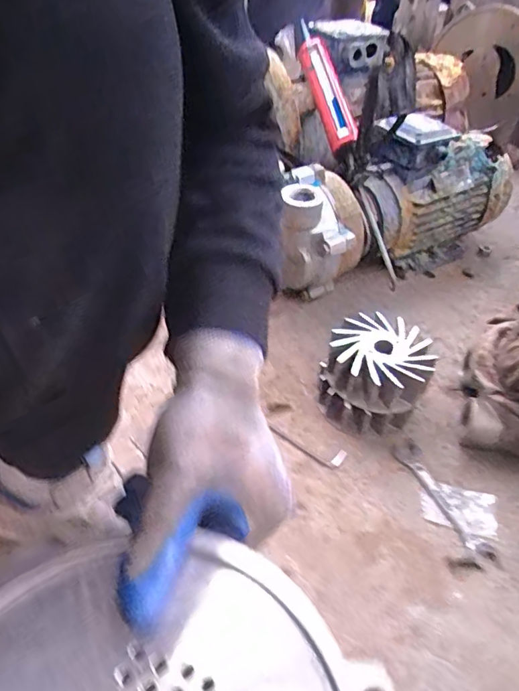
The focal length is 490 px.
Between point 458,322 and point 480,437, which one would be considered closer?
point 480,437

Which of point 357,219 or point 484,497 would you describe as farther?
point 357,219

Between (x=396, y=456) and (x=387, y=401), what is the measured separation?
80mm

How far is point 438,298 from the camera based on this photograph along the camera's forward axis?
2.884ft

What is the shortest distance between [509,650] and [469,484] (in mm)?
186

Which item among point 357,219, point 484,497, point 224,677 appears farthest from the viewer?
point 357,219

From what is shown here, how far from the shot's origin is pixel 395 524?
57.2cm

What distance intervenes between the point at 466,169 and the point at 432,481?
542 mm

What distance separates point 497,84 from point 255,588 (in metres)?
1.289

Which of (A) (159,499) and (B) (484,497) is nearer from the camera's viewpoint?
(A) (159,499)

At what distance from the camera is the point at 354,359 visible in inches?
24.36

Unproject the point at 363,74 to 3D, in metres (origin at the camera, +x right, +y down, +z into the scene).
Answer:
(0.190, -0.493, 0.883)

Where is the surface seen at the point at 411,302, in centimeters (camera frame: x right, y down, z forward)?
(26.9, -7.7, 86.0)

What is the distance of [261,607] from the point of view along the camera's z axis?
0.743 ft

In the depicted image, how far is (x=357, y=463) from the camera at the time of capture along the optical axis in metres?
0.628

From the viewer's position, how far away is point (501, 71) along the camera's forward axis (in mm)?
1135

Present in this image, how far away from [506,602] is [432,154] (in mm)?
646

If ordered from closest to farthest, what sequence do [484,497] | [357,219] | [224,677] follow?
[224,677] → [484,497] → [357,219]

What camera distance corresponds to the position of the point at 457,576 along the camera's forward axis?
1.748ft

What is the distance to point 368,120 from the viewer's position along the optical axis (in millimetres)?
807

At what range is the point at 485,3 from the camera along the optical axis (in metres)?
1.266

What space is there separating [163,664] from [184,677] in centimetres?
1.0

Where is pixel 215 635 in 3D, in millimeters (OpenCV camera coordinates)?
(-20, 131, 220)
